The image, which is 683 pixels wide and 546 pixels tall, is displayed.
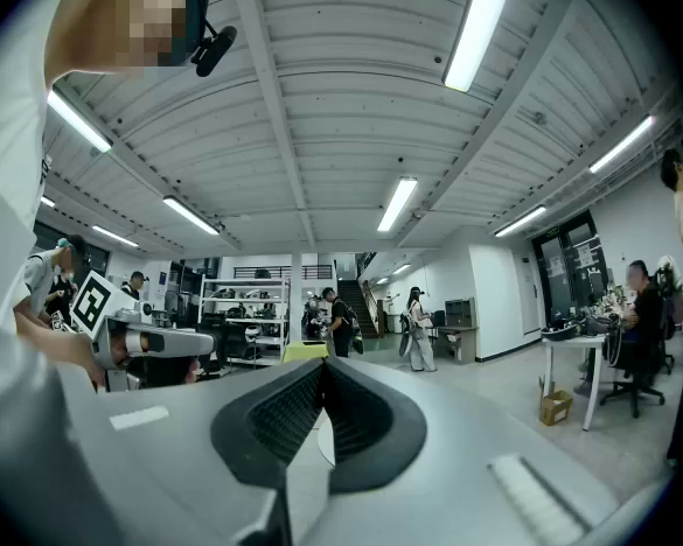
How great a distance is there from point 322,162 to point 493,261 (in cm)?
421.1

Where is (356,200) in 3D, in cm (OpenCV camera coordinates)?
(26.8, -124.2, 289.2)

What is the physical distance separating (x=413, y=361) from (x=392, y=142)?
3.66 m

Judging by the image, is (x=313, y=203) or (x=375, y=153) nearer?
(x=375, y=153)

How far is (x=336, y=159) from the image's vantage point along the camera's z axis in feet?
6.71

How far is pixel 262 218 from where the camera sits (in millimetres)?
3276

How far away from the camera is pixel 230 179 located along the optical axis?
83.40 inches

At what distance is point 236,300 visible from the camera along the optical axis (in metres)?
3.52

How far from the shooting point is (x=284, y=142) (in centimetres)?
151.0

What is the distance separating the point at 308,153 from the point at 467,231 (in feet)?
12.57

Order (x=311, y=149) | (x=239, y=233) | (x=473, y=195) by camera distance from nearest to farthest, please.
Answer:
(x=311, y=149)
(x=473, y=195)
(x=239, y=233)

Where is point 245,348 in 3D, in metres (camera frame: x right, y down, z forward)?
(-1.693, 1.353, 2.754)

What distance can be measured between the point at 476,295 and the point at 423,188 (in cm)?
253.7

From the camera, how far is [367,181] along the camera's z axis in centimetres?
246.3

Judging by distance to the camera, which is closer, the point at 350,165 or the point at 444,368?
the point at 350,165

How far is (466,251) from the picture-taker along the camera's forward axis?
3645mm

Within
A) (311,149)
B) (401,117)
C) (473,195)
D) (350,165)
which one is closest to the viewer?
(401,117)

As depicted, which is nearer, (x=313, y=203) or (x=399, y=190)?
(x=399, y=190)

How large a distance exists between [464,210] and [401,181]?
2183mm

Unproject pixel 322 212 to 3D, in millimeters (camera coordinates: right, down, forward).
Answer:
(-344, -1138, 3229)

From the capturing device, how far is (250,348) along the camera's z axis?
125.64 inches

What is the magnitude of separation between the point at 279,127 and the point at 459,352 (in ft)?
15.44

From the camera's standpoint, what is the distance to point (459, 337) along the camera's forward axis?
3254mm
